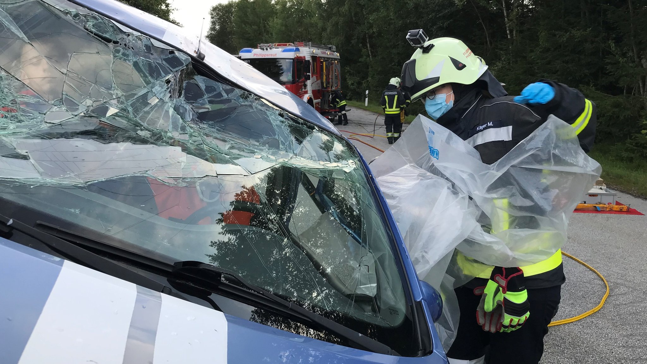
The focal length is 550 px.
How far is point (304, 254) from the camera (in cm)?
161.8
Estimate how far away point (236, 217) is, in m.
1.589
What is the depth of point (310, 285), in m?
1.540
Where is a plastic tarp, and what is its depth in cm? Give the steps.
Pixel: (481, 203)
Endpoints: (398, 224), (600, 171)
Size in the image = sqrt((600 - 398)^2 + (224 - 171)^2) = 209 px
True size: about 72.7 cm
Distance from the camera = focal length * true size / size in the image = 550 * 72.7 / 209 = 191.3 cm
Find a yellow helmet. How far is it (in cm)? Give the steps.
Pixel: (440, 66)
Endpoints: (401, 77), (480, 57)
Size in the image = sqrt((480 - 401)^2 + (77 - 57)^2) = 81 px
True size: about 32.1 cm
Distance from the camera = focal length * true size / size in the image = 550 * 32.1 / 81 = 218.0 cm
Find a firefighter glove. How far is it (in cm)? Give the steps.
Pixel: (505, 297)
Endpoints: (503, 331), (506, 268)
Size in the image = sqrt((506 - 503)^2 + (331 - 268)^2) = 63 px
True size: about 21.8 cm
Distance from the camera = focal length * true size / size in the image = 550 * 21.8 / 63 = 190.3 cm
